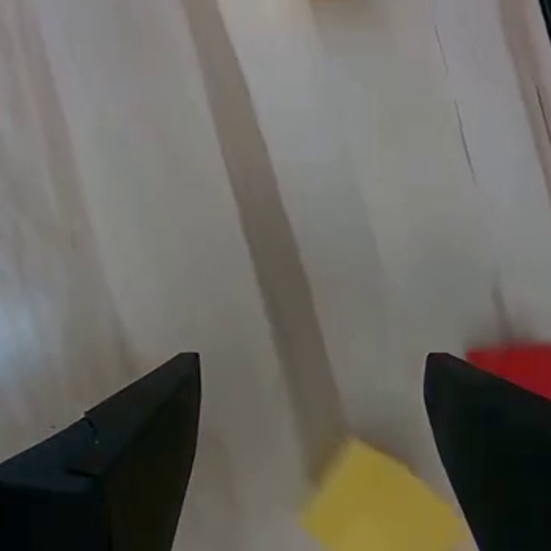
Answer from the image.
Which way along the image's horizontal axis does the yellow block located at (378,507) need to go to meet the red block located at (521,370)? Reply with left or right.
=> right
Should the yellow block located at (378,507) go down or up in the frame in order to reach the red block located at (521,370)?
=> up
